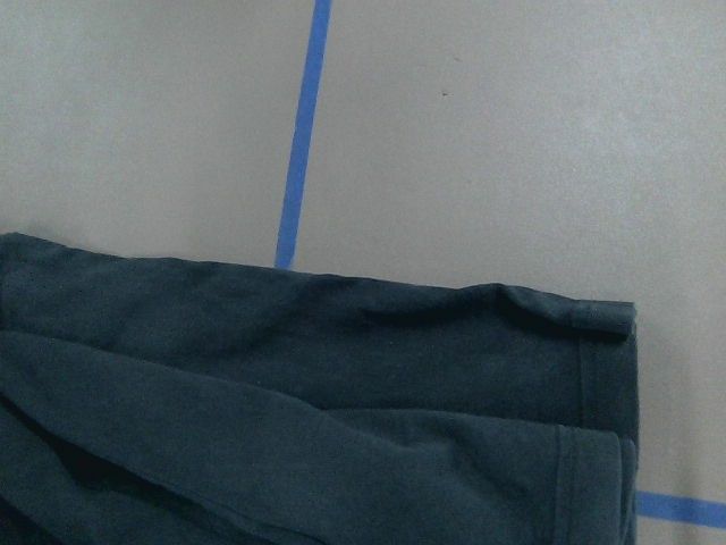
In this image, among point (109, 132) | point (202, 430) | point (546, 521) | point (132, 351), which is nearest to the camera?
point (546, 521)

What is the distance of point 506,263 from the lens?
24.9cm

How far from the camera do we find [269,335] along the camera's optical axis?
251 mm

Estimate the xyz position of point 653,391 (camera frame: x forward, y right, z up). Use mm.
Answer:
(226, 125, -52)

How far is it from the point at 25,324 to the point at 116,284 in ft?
0.168

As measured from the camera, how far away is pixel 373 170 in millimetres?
270

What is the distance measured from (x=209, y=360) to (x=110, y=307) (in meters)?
0.060

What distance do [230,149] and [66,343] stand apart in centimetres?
12.8

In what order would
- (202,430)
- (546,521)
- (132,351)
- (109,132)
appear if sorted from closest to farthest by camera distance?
1. (546,521)
2. (202,430)
3. (132,351)
4. (109,132)

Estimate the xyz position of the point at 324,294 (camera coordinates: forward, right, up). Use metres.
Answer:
(0.252, -0.019, -0.011)

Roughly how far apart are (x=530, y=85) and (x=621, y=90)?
44mm

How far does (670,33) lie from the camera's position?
0.864ft

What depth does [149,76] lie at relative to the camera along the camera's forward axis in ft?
1.000

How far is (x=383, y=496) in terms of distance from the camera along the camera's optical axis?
20.4 centimetres

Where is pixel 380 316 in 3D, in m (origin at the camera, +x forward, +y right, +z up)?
(0.245, 0.008, -0.021)

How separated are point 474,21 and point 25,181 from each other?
0.879 feet

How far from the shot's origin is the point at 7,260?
0.914 feet

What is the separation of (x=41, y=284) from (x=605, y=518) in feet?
0.928

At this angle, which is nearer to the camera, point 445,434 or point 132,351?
point 445,434

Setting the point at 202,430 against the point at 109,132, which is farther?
the point at 109,132

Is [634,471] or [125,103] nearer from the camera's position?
[634,471]

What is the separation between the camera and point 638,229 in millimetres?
243

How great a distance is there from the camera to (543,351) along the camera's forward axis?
0.229 m
